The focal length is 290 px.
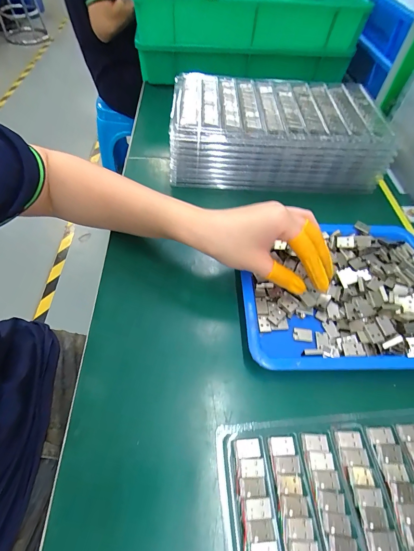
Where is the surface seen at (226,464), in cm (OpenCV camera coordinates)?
(1.5, 14.6, 22.3)

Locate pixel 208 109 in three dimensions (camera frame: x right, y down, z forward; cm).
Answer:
(0.2, -22.7, 39.4)

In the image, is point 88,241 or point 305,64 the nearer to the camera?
point 305,64

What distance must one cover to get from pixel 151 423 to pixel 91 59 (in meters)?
1.258

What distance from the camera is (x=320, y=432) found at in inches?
9.33

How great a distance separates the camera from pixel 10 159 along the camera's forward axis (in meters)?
0.262

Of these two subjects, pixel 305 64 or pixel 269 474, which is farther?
pixel 305 64

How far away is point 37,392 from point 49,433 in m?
0.050

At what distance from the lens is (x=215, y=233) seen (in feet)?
0.852

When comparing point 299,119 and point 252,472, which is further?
point 299,119

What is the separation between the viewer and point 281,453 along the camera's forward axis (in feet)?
0.746

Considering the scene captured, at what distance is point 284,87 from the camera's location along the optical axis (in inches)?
17.15

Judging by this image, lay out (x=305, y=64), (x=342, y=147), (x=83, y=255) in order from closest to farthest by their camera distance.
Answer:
(x=342, y=147) < (x=305, y=64) < (x=83, y=255)

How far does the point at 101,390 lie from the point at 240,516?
0.469 ft

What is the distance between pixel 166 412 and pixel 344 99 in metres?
0.481

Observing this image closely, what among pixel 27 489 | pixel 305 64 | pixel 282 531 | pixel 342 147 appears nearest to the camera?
pixel 282 531

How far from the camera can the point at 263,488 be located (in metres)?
0.214

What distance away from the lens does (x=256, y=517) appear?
0.202 metres

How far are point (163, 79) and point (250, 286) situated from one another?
0.509 meters

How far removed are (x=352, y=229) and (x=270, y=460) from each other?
0.263m

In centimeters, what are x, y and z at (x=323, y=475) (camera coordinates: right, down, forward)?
(8.9, 15.2, 21.9)

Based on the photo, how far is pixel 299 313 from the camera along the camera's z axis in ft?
0.983

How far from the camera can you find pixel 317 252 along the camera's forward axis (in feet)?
0.874
